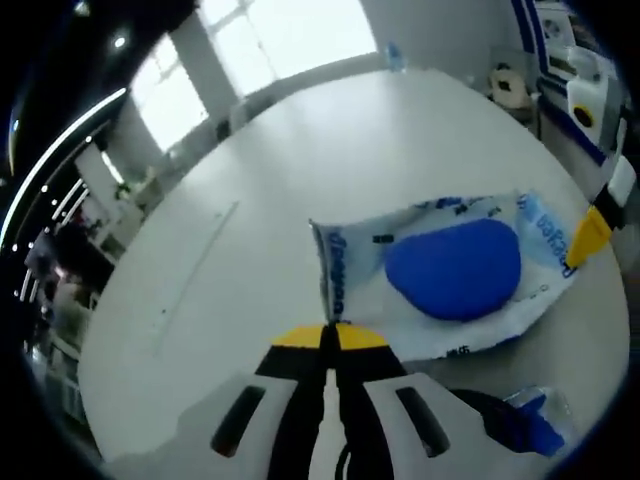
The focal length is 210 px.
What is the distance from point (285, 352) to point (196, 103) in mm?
3516

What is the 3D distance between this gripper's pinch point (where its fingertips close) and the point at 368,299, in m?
0.032

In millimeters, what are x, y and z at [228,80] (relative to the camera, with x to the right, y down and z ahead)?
(-1228, -1889, 1888)

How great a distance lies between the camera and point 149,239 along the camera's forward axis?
0.458m

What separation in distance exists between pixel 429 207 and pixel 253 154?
52.4 centimetres

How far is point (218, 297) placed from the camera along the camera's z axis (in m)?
0.219

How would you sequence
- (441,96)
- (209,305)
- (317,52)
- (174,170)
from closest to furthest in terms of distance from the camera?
(209,305), (441,96), (317,52), (174,170)

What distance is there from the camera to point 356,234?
0.524ft

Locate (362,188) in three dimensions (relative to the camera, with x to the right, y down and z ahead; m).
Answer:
(0.043, -0.059, 0.266)

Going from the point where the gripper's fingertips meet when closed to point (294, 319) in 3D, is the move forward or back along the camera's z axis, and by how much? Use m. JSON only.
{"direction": "forward", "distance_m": 0.048}

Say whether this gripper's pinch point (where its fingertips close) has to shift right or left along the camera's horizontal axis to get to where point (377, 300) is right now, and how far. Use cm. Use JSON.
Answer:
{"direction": "right", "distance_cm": 3.5}

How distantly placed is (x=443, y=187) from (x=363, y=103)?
1.653 ft

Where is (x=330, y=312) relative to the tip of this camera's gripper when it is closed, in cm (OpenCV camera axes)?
(0.4, -0.2, 0.0)

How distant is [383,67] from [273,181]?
79.81 inches

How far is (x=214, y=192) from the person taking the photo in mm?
456

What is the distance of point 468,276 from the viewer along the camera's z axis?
0.122 m

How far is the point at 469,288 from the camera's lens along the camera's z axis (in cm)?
11.7

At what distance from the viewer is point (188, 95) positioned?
7.001ft

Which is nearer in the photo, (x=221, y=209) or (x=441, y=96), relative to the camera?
(x=221, y=209)

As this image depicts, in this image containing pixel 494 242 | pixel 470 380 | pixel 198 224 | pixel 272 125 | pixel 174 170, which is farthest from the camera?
pixel 174 170

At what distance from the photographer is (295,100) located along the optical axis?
43.98 inches

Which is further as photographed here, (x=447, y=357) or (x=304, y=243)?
(x=304, y=243)

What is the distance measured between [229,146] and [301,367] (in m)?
0.940

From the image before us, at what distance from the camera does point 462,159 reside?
0.243 meters

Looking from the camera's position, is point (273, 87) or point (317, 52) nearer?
point (317, 52)

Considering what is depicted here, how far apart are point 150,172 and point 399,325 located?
3.112m

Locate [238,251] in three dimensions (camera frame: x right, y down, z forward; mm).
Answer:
(-119, 23, 263)
